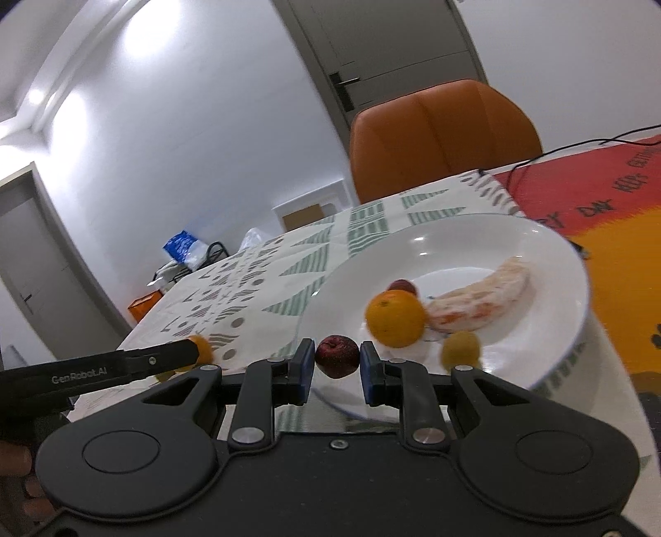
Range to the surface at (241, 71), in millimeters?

The surface at (241, 71) sits about 1393 millimeters away.

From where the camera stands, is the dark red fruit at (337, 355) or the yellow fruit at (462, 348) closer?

The dark red fruit is closer.

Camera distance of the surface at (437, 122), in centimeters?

About 66.9 centimeters.

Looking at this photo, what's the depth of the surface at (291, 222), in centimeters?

Looks like 178.5 centimeters.

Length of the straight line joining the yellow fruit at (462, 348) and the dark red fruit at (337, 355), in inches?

About 3.3 inches.

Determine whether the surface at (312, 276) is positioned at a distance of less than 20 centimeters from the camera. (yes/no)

no

